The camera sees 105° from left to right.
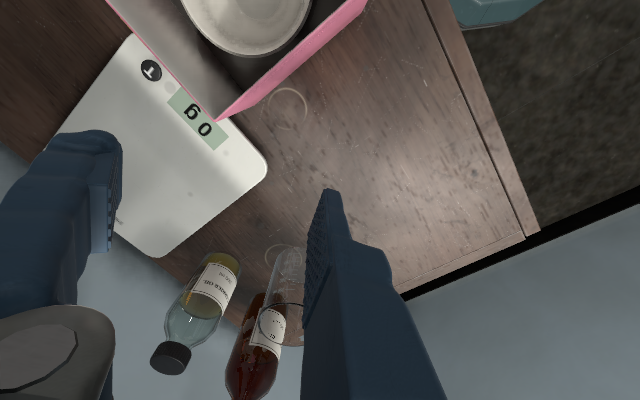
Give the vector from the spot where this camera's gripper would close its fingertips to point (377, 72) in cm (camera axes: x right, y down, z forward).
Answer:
(5.8, -12.8, 9.3)

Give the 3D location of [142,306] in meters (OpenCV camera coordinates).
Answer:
(-0.233, 0.140, 0.326)

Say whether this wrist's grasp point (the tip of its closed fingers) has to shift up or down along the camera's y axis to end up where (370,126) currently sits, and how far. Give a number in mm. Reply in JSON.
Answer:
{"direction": "up", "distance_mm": 83}

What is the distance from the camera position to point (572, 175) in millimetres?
1118

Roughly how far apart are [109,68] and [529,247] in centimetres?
160.3

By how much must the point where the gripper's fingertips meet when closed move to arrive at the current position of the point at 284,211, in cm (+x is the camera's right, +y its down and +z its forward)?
(-4.1, 0.8, 16.8)

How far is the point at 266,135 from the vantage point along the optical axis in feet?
0.883

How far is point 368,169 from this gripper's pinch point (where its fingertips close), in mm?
155

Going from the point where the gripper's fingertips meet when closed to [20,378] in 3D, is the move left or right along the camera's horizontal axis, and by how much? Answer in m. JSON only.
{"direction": "left", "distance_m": 0.038}

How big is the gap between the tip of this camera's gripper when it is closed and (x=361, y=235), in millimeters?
193

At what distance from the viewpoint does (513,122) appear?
102.5 centimetres

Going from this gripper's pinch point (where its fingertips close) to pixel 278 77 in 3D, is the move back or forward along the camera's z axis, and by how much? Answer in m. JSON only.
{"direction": "forward", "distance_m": 0.053}

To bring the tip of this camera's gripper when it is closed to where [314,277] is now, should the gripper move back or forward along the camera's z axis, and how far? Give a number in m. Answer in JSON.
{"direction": "back", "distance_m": 0.055}

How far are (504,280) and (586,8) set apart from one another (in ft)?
3.558

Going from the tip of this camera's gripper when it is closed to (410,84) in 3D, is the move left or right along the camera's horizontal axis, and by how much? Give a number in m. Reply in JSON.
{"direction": "right", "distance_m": 0.091}

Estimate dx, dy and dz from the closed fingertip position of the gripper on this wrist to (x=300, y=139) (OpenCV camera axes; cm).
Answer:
(-1.8, -7.2, 12.5)

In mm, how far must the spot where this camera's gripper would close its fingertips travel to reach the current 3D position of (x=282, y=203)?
168

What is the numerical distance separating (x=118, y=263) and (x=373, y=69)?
39.1 cm

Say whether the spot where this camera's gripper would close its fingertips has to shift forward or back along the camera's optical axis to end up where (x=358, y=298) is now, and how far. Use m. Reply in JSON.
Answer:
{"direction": "back", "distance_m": 0.082}

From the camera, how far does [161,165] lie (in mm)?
271
